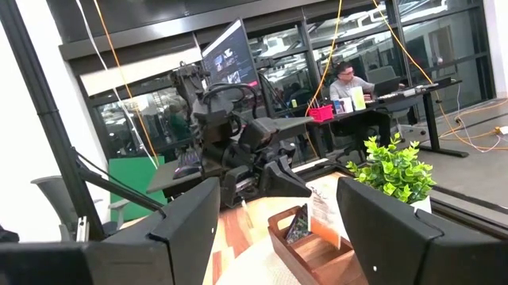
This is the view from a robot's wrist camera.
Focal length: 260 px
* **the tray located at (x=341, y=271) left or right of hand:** Right.
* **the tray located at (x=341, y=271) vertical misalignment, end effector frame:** Down 21.9 centimeters.
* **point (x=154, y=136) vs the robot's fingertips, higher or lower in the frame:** Higher.
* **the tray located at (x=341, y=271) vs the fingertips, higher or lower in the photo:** Lower.
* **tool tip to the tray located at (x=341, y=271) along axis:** 15.8 centimeters.
